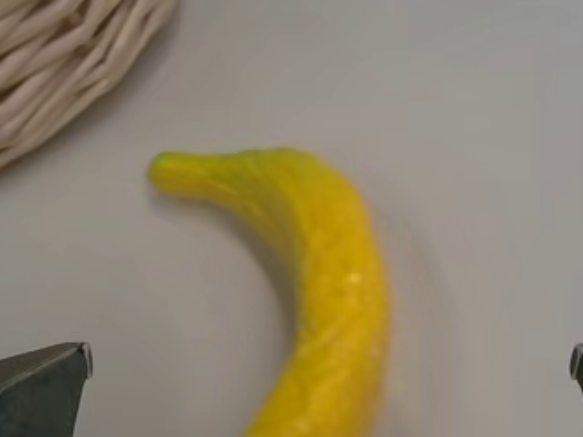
Between the spot at x=296, y=193 and the spot at x=29, y=359, the one lying at greater depth is the spot at x=296, y=193.
From the viewpoint of this photo, the spot at x=277, y=295 is 18.9 cm away.
The spot at x=296, y=193 and the spot at x=148, y=227 sit about 6.1 cm from each other.
Out of the spot at x=186, y=206 and the spot at x=378, y=266, the one further from the camera is the spot at x=186, y=206.
The estimated depth of the spot at x=148, y=227 from the camera is 21.4 cm.
The distance from the camera to the spot at x=166, y=214 comes out to 21.6 cm.
The vector from the spot at x=166, y=214 to the spot at x=277, y=295 has a length of 4.8 cm.
